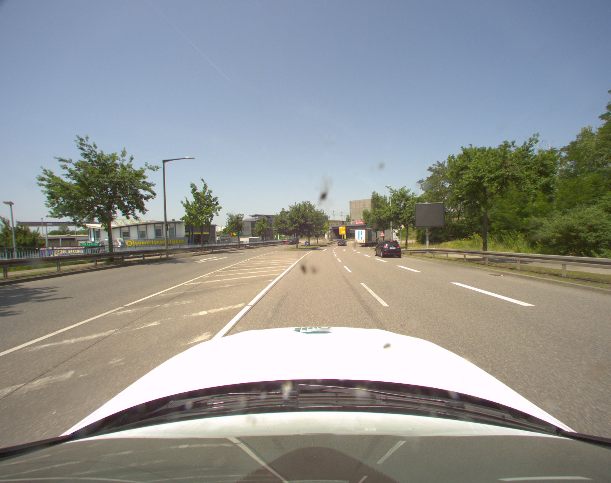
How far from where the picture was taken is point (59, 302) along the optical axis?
234 inches

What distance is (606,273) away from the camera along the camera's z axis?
8603 mm

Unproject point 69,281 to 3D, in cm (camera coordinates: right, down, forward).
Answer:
(-972, 164, 926)

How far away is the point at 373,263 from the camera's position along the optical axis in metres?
15.8

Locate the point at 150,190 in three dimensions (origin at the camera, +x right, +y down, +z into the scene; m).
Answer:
(-9.86, -3.05, 14.19)

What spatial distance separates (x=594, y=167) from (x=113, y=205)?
32542mm

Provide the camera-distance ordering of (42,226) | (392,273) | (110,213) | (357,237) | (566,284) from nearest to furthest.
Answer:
1. (566,284)
2. (392,273)
3. (110,213)
4. (42,226)
5. (357,237)

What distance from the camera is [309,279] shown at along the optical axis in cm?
910

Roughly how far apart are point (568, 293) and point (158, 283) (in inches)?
516

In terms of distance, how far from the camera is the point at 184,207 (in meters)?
26.2

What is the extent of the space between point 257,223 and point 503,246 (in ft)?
137

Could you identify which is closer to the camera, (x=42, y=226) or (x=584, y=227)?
(x=584, y=227)

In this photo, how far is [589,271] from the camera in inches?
362

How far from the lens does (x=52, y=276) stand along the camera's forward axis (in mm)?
9993

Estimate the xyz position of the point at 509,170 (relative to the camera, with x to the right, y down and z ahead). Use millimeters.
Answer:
(10289, -3529, 11747)

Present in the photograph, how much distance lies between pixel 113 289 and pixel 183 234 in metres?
40.1

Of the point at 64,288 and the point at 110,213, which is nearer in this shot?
the point at 64,288

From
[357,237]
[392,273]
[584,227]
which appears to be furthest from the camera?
[357,237]

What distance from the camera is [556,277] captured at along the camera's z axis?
26.3ft

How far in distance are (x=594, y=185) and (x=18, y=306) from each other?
1050 inches

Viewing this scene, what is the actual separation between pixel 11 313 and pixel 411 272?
12856 millimetres

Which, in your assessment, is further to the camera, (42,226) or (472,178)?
(42,226)

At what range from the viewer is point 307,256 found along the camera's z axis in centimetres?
2314
